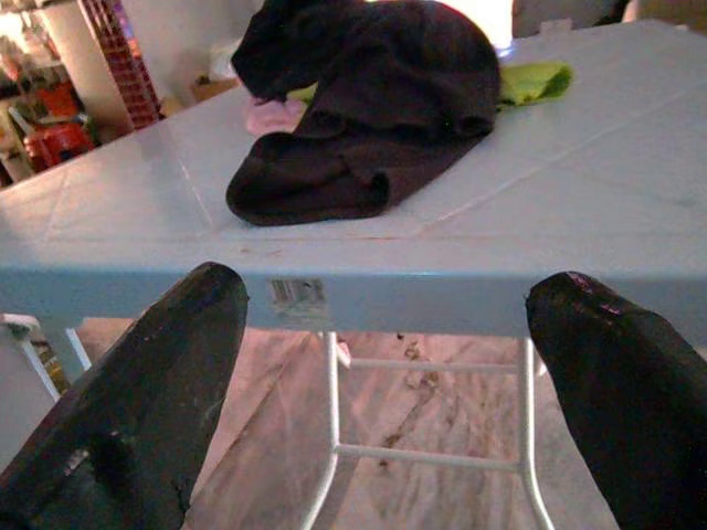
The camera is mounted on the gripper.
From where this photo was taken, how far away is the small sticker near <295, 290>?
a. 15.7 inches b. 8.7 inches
b
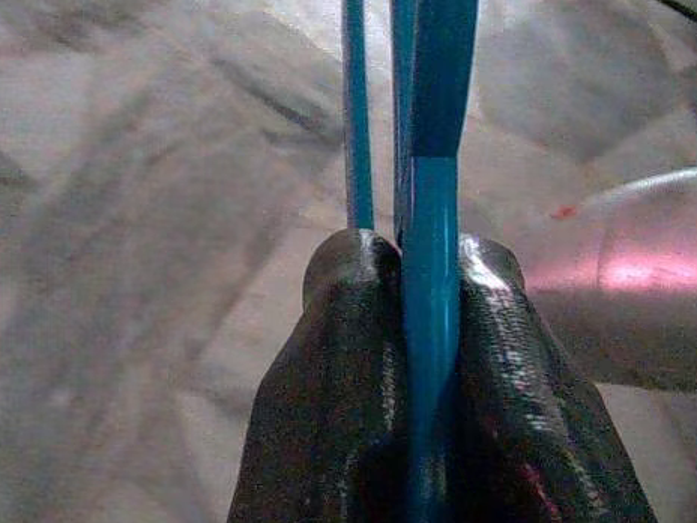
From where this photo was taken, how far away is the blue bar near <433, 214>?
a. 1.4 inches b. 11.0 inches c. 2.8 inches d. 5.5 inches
c
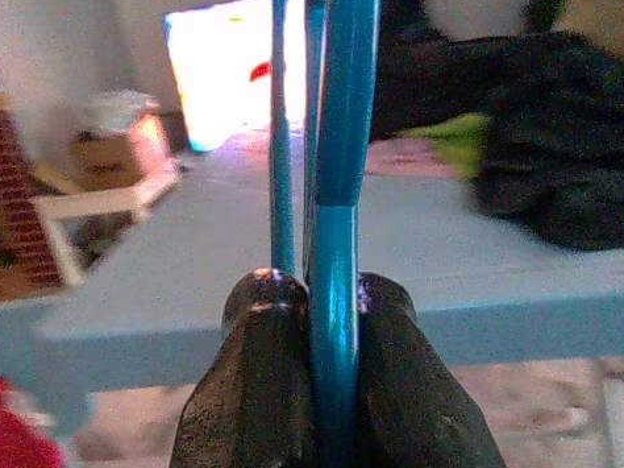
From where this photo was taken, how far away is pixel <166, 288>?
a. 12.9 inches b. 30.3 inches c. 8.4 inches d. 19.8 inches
a
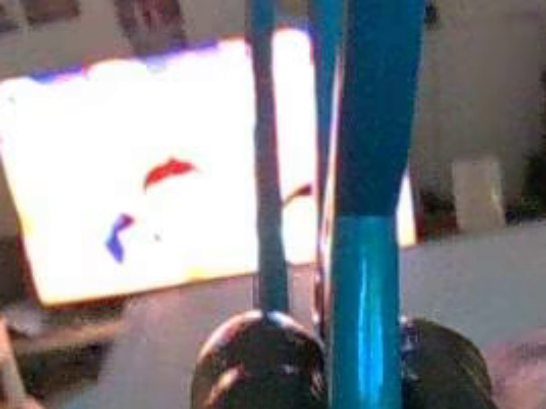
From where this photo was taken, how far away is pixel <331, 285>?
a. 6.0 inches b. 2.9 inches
b
